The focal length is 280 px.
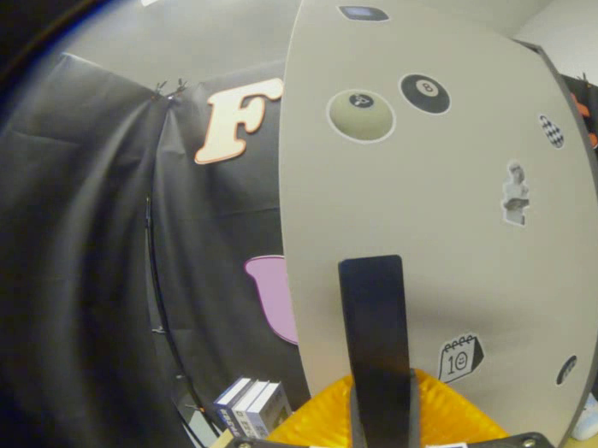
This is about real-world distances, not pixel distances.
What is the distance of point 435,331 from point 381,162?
0.134 m

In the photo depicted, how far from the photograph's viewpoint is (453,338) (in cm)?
15.5

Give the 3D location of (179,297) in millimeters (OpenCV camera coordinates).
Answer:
(-394, 239, 804)

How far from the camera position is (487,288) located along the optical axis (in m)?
0.163

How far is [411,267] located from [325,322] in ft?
0.218

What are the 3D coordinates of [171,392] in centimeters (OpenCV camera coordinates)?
(-53.1, 63.0, 76.7)

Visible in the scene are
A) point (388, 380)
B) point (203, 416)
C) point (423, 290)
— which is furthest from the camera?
point (203, 416)

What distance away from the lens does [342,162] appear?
16.8 cm

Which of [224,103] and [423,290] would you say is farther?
[224,103]

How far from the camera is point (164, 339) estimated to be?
0.831 m

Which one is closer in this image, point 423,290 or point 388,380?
point 388,380

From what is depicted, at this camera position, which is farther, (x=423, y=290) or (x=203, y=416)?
(x=203, y=416)

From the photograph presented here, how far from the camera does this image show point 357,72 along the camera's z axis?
0.183 metres

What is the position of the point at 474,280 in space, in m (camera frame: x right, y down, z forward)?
(0.121, 0.043, 0.164)

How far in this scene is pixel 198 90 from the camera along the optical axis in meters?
0.833

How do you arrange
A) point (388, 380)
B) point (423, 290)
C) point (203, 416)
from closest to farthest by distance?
point (388, 380) → point (423, 290) → point (203, 416)

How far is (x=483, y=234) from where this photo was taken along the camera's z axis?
0.554 feet

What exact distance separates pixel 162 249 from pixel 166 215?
4.97 inches

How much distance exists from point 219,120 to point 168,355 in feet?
2.858

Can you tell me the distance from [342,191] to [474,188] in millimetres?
99

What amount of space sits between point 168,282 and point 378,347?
857 mm

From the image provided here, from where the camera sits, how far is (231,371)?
2.298ft

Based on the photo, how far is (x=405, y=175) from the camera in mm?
171
